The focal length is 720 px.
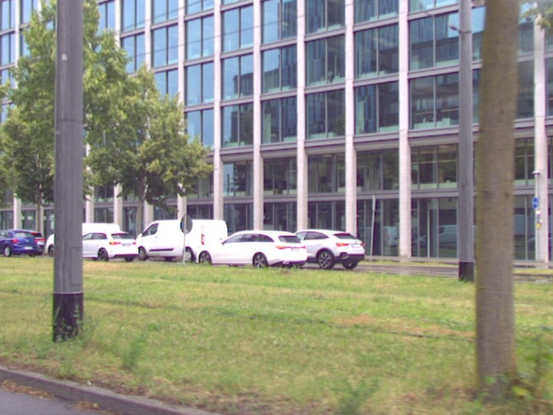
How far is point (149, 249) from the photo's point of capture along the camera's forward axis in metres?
34.7

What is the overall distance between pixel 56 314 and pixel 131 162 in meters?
31.4

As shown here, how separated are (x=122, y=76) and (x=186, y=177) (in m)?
15.0

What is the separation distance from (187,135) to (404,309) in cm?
3264

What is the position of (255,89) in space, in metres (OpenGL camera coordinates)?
(-1.51, 8.05, -50.43)

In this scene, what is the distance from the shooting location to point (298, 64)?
158 ft

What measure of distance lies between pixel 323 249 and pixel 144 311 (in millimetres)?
17944

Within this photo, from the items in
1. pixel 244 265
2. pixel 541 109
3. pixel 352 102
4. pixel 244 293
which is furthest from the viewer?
pixel 352 102

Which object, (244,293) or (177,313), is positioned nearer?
(177,313)

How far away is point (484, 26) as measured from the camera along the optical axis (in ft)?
16.3

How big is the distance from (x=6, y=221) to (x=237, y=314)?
7131 cm

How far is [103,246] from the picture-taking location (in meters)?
32.4

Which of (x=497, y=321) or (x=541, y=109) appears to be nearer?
(x=497, y=321)

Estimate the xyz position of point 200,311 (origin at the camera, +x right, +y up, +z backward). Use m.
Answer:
(-1.13, -1.50, -10.56)

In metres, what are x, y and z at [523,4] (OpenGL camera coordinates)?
(1.61, 1.29, -4.84)

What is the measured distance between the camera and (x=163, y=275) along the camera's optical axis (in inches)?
729

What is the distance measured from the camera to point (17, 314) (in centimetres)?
987

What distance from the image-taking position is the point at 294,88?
48.7 metres

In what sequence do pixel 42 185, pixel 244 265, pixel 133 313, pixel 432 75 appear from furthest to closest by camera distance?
pixel 42 185, pixel 432 75, pixel 244 265, pixel 133 313

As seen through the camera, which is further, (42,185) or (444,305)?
(42,185)

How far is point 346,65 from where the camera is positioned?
46012 mm

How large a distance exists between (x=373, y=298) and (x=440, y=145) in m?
35.1

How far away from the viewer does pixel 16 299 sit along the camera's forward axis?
475 inches
